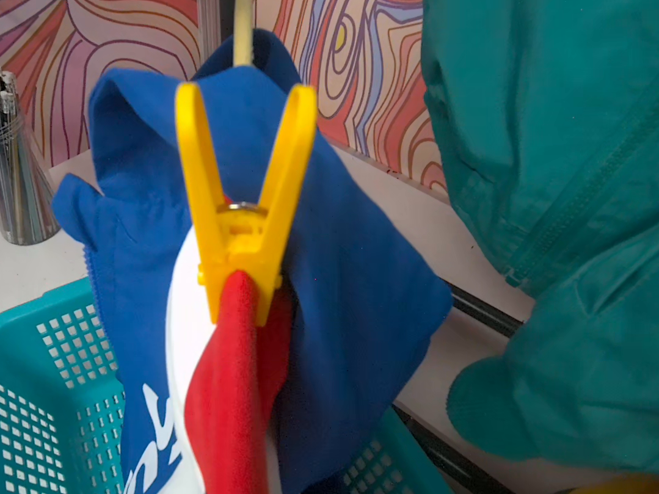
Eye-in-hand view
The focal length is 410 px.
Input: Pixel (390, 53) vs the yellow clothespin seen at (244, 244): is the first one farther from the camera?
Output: Yes
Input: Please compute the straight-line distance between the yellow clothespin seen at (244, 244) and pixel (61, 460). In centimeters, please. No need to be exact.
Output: Around 33 centimeters
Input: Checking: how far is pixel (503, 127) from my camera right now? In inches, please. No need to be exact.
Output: Around 10 inches
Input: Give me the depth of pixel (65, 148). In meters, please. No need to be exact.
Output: Around 0.63 meters
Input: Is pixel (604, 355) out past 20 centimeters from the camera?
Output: No
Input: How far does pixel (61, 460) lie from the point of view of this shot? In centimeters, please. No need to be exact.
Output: Around 29 centimeters
